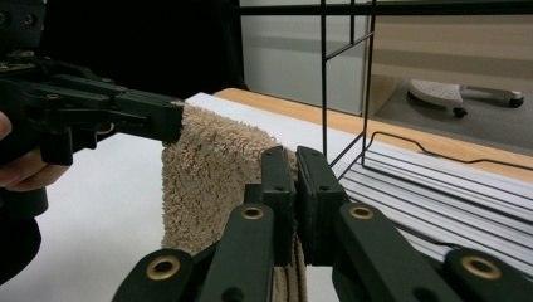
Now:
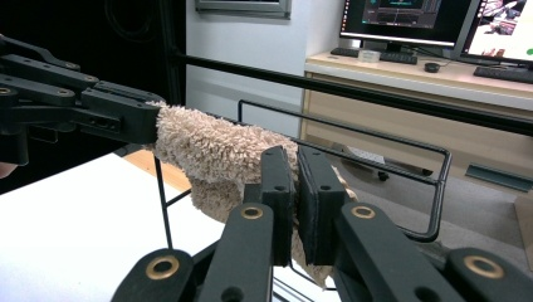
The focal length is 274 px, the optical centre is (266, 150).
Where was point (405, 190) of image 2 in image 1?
[488, 125]
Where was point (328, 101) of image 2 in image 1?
[396, 32]
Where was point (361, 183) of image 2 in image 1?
[433, 122]
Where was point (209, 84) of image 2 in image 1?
[264, 38]
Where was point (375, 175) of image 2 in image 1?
[449, 112]
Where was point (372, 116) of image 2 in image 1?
[450, 40]
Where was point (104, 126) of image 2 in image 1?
moved
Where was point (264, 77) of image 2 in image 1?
[327, 12]
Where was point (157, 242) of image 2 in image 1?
hidden
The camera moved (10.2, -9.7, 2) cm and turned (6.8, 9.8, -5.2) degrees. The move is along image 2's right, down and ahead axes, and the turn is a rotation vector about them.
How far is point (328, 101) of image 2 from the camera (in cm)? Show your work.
Same point in image 1: (396, 32)
Lens distortion: small
With the camera's turn undone = (396, 32) rotated by (-6.8, -9.8, 5.2) degrees = (346, 84)
Disparity in x = 346 − 328 = 18 px
Pixels from centre = 346 − 266 = 80 px
Depth = (focal length × move right − pixels from centre × move ahead) ÷ disparity = (274 × 10.2 − 80 × 2) ÷ 18 = (2794.8 − 160) ÷ 18 = 2634.8 ÷ 18 = 146.4 cm
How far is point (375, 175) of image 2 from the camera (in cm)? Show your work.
Same point in image 1: (449, 112)
Lens distortion: small
With the camera's turn undone = (449, 112) rotated by (-6.8, -9.8, 5.2) degrees = (388, 160)
Disparity in y = 160 − 175 = -15 px
Pixels from centre = 160 − 150 = 10 px
Depth = (focal length × move down − pixels from centre × move ahead) ÷ disparity = (274 × (-9.7) − 10 × 2) ÷ (-15) = (-2657.8 − 20) ÷ (-15) = -2677.8 ÷ (-15) = 178.5 cm
